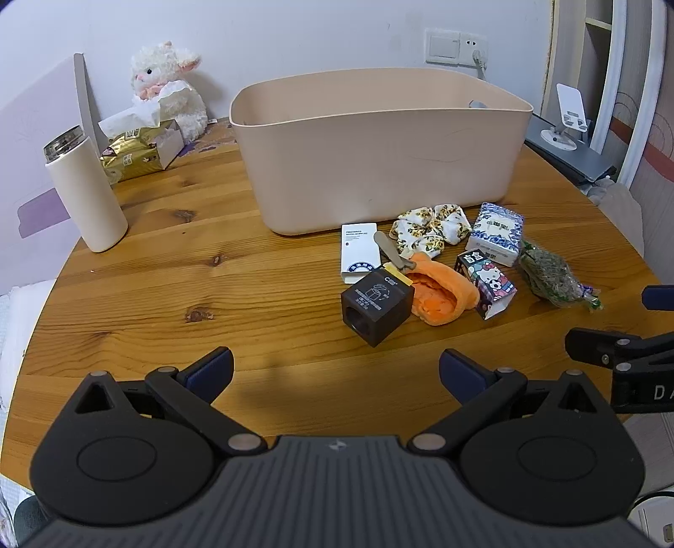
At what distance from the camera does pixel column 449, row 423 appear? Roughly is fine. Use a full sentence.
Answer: The estimated depth of pixel column 449, row 423 from the camera is 3 inches.
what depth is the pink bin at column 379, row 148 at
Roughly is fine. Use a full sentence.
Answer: The distance between the lens and the pink bin at column 379, row 148 is 9 inches.
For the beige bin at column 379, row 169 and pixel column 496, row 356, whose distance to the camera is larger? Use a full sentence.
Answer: In terms of distance to the camera, between the beige bin at column 379, row 169 and pixel column 496, row 356 the larger belongs to the beige bin at column 379, row 169.
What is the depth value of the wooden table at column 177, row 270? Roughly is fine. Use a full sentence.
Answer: The camera is separated from the wooden table at column 177, row 270 by 11 inches.
